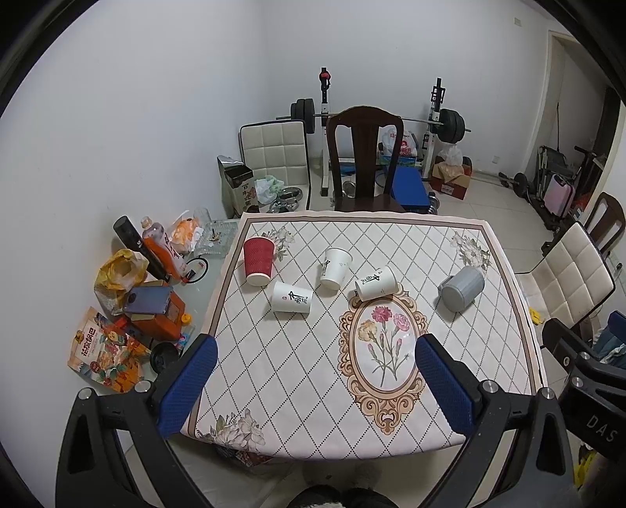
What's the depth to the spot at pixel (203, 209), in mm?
761
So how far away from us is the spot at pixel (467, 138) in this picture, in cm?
191.0
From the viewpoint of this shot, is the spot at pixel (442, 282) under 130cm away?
Yes.
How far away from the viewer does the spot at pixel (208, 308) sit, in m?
0.584
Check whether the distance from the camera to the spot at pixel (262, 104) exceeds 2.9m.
No.
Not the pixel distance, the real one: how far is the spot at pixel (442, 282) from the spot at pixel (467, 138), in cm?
231.3
